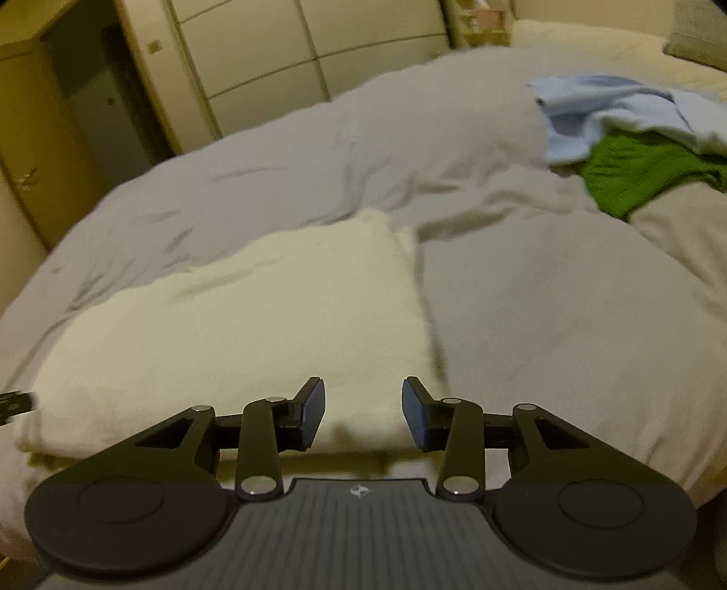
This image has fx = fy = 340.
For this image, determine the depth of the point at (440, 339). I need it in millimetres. roughly 246 mm
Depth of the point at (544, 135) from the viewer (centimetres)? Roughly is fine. roughly 41 cm
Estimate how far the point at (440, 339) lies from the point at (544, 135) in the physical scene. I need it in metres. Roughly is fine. roughly 0.37 m
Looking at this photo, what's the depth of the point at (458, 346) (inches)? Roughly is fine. roughly 9 in
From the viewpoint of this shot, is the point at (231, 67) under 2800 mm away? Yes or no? yes
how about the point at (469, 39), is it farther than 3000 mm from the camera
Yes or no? no
